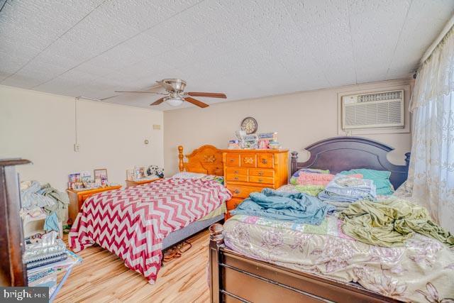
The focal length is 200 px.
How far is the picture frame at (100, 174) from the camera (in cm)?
392.4
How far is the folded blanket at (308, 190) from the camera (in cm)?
249.4
